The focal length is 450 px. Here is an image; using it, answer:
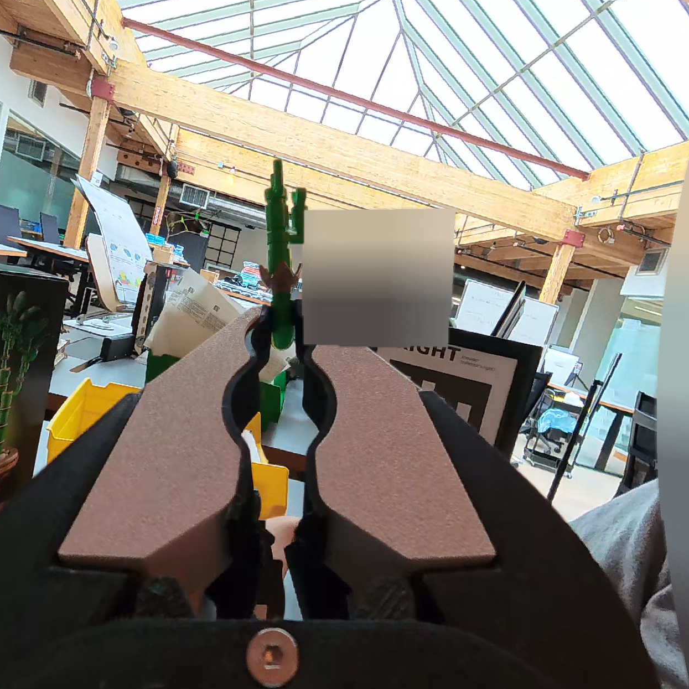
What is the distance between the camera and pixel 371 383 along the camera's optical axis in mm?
99

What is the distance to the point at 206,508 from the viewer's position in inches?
2.69

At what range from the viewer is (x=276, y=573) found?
34.9 centimetres

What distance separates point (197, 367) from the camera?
10.0cm

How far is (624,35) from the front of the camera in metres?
5.232

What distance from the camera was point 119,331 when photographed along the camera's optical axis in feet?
4.387

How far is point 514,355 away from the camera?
661 millimetres

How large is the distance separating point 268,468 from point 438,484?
0.490 metres

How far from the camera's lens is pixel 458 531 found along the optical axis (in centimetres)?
7.0

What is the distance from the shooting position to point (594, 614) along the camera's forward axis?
0.062m

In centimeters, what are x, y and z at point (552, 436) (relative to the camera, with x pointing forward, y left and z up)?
(459.7, -195.8, -90.4)

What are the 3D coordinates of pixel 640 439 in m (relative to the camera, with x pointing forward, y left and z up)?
(1.849, -1.098, -0.366)

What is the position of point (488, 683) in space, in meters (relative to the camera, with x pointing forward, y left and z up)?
(0.050, -0.015, -0.037)
